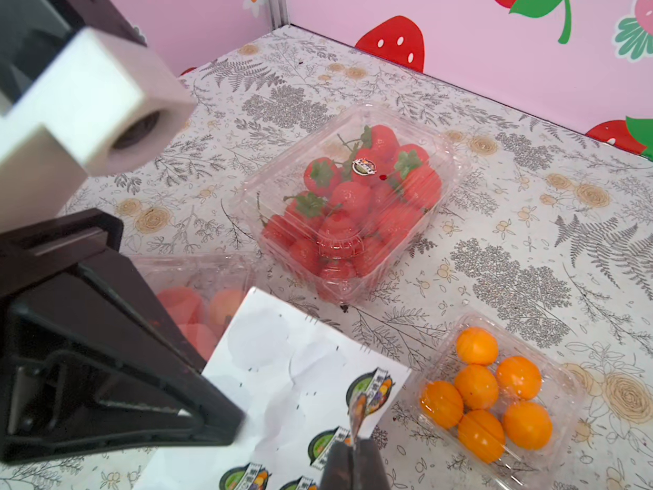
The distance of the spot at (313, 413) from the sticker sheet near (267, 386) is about 2.2 centimetres.
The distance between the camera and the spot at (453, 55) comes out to 60.2 centimetres.
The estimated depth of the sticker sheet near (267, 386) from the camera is 13.3 centimetres.
